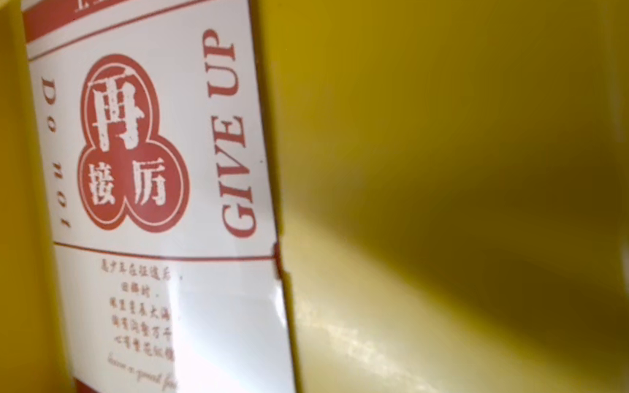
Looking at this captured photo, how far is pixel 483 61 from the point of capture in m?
0.11

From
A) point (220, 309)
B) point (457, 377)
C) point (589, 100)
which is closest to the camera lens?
point (589, 100)

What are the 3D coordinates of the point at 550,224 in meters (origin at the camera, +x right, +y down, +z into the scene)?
(0.045, 0.004, 0.119)

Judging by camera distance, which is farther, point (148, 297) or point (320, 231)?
point (148, 297)

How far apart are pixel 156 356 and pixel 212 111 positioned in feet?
0.28

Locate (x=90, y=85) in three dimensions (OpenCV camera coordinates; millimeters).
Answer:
(-77, -36, 157)

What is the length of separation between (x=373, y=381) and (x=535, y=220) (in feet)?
0.18

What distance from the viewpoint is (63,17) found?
0.16 meters

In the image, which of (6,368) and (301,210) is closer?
(301,210)

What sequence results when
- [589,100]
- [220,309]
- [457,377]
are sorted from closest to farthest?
[589,100] → [457,377] → [220,309]

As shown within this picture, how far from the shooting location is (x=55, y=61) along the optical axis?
6.39 inches

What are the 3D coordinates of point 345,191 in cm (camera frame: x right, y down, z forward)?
(0.6, -0.2, 13.2)

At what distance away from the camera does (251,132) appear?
13.7 cm

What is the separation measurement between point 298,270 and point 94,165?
0.265 feet

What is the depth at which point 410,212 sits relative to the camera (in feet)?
0.42

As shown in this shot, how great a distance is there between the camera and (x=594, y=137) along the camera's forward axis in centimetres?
11.1

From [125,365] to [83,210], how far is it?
56 millimetres

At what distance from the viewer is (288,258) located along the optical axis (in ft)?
0.47

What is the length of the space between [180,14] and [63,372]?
0.14m

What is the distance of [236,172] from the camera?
0.14m

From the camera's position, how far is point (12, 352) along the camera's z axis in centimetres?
16.7

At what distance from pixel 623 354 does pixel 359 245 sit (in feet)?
0.17

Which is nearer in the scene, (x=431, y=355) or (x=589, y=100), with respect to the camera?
(x=589, y=100)
